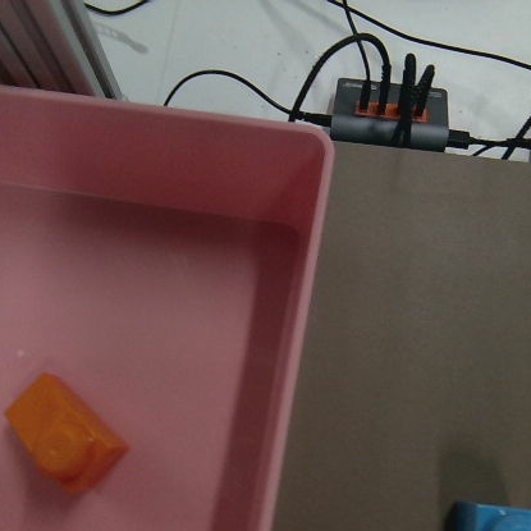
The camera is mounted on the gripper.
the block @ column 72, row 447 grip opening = 41 millimetres.
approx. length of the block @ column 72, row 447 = 63 millimetres.
